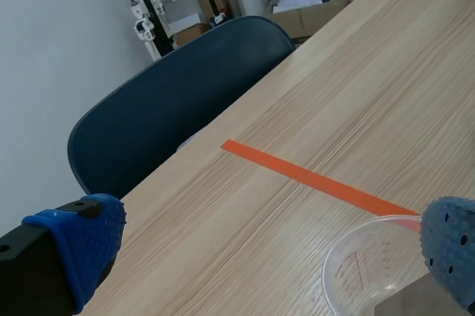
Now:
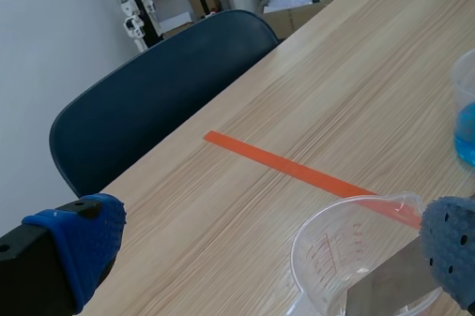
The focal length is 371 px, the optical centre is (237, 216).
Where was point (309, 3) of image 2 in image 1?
[319, 2]
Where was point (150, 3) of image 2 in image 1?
[160, 5]
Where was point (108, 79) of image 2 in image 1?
[125, 87]
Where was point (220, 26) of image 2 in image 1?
[234, 32]
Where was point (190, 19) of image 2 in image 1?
[199, 20]
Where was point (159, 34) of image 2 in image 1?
[168, 36]
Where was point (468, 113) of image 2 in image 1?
out of view
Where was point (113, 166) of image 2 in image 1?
[130, 174]
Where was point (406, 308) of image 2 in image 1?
out of view
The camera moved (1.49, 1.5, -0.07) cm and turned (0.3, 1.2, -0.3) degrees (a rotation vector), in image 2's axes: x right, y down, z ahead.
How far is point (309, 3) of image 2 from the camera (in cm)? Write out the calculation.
Match in image 1: (319, 2)
Lens distortion: small
Corrected for the turn = (319, 2) rotated by (-0.3, -1.2, 0.3) degrees = (312, 6)
Parallax in x = 312 − 309 = 3 px, too small to triangulate
Depth by eye ≈ 204.7 cm
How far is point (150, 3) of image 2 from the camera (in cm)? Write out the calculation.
Match in image 1: (160, 5)
Lens distortion: small
Corrected for the turn = (160, 5) rotated by (-0.3, -1.2, 0.3) degrees = (153, 6)
Parallax in x = 153 − 150 = 3 px, too small to triangulate
Depth by eye ≈ 178.1 cm
